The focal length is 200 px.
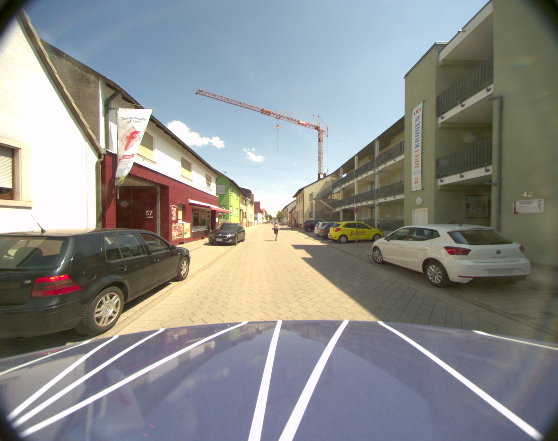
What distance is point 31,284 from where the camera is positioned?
7.24 ft

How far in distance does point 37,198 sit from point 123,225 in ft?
20.5

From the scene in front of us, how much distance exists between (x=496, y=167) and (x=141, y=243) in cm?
1120

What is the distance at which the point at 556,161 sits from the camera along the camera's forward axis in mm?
5515

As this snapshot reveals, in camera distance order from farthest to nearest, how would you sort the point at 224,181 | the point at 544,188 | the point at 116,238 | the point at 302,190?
the point at 302,190 → the point at 224,181 → the point at 544,188 → the point at 116,238

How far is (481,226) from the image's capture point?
975 centimetres

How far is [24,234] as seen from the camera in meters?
4.86

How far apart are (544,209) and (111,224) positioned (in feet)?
46.2

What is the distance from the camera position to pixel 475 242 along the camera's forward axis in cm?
462

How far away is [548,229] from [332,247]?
8.34m

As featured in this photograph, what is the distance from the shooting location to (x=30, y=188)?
498cm

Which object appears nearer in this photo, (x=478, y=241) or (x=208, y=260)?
(x=478, y=241)

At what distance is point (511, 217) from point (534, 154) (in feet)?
6.58

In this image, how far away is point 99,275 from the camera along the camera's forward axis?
2.80 metres

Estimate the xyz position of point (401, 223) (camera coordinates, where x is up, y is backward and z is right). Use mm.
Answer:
(-67, -15436, 9532)

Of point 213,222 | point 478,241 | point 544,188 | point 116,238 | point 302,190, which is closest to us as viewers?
point 116,238

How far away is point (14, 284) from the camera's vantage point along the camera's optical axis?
2189 millimetres

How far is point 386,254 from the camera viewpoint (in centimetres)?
649

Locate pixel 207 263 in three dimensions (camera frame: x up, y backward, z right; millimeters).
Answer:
(-1666, -7934, -2955)

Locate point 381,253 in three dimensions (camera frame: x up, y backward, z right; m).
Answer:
(-1.07, -6.77, 3.49)

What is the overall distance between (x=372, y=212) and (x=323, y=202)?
9516 mm

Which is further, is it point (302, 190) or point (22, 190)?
point (302, 190)

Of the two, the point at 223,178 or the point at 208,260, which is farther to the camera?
the point at 223,178
